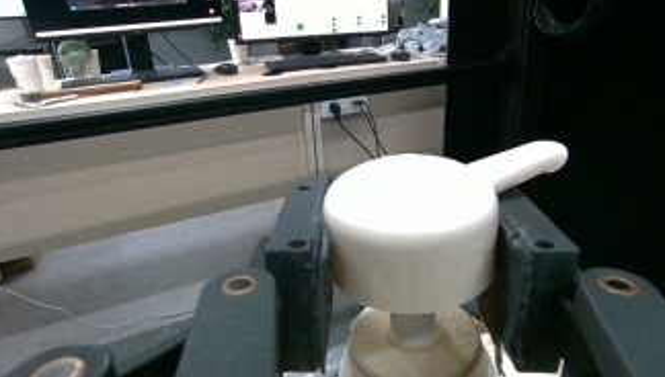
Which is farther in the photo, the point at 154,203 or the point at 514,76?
the point at 154,203

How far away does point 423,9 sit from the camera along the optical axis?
506.7 centimetres

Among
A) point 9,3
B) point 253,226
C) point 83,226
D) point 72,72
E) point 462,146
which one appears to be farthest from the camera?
point 9,3

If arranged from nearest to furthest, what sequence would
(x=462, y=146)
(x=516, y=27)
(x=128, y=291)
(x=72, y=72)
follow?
(x=516, y=27) → (x=462, y=146) → (x=72, y=72) → (x=128, y=291)

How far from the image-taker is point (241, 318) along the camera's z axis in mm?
66

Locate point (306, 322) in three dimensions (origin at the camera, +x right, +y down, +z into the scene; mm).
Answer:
(-4, 24, 81)

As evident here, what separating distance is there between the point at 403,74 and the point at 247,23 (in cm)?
85.2

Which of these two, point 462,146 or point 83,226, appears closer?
point 462,146

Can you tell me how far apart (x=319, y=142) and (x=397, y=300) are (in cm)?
151.6

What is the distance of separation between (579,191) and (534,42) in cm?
41.5

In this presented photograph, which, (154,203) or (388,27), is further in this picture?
(388,27)

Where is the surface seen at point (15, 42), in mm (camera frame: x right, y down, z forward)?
(-2881, -1342, 4236)

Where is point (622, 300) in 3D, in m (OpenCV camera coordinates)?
(0.045, 0.017, 0.065)

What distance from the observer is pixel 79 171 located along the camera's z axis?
4.477 ft

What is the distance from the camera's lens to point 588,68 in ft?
3.404

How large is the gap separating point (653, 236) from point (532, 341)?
1175 mm

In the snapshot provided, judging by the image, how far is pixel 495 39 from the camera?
1.144 metres

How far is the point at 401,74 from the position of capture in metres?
1.068

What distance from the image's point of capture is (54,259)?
203.2cm

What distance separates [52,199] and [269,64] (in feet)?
2.690

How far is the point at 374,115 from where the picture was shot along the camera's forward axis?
1.640 meters

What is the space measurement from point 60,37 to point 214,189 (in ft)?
2.434

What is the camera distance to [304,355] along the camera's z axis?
3.24 inches
